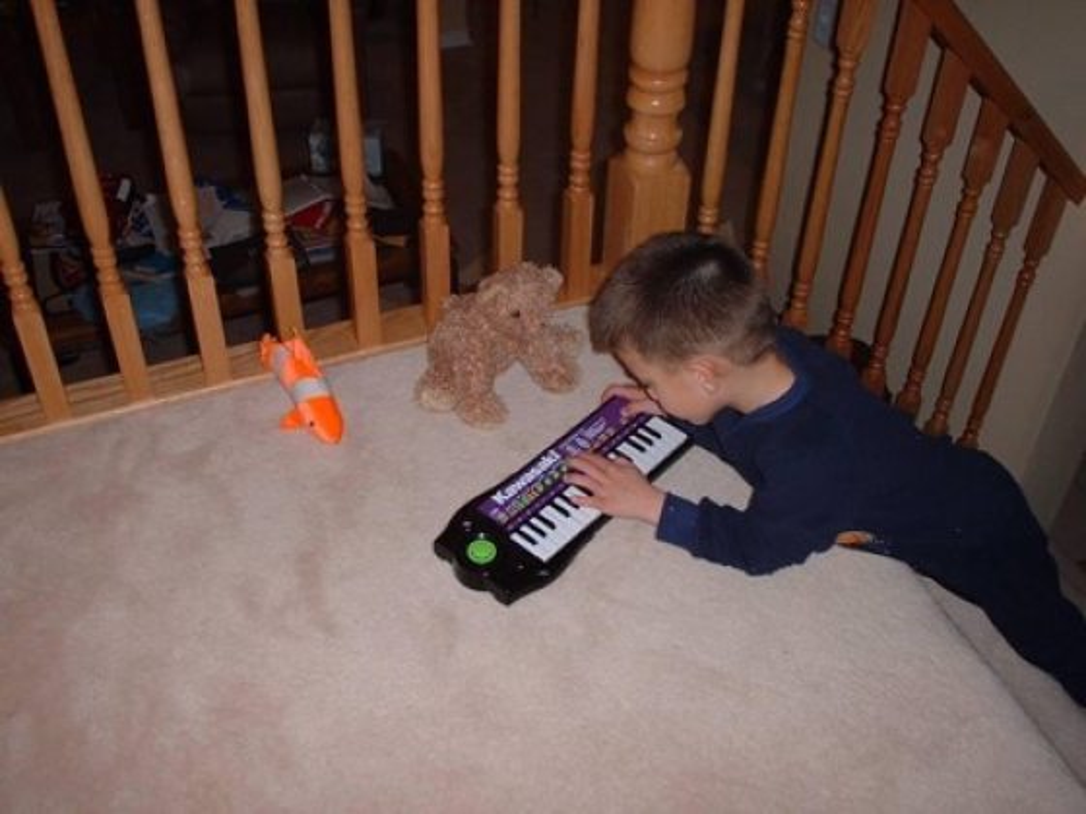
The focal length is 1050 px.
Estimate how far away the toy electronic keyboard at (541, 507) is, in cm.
147.4
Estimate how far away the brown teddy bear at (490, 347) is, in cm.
163.6
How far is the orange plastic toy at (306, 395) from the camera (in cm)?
161.8
